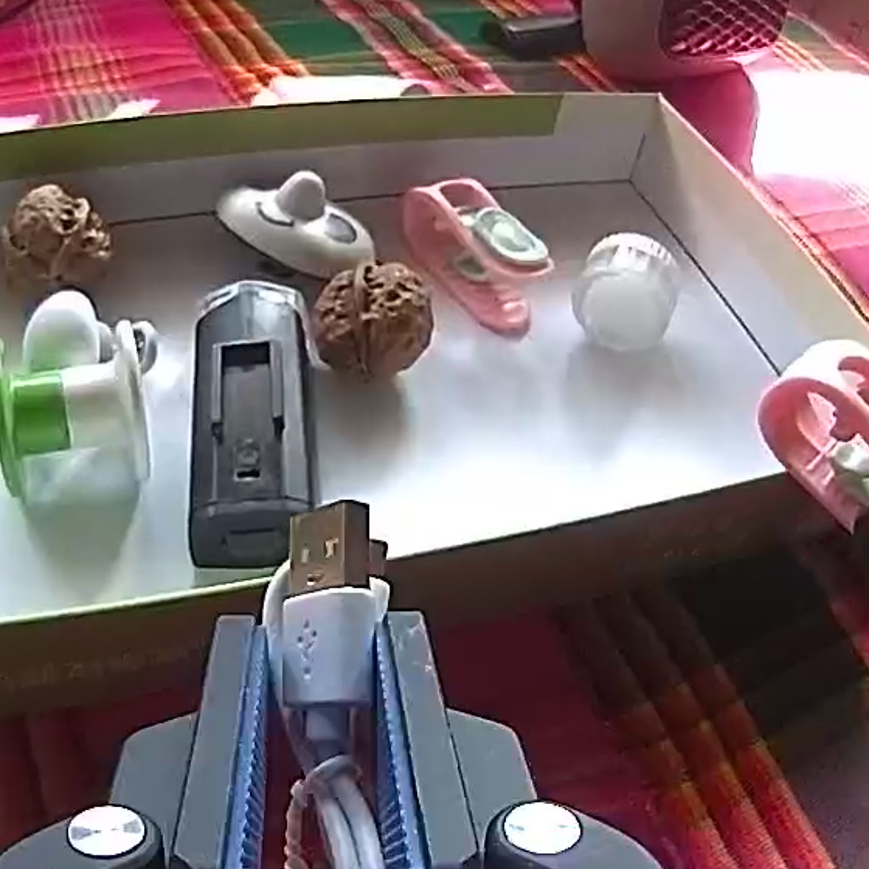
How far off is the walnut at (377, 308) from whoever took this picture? 219 mm
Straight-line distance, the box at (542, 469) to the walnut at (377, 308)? 54 mm
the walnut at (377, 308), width 27 mm
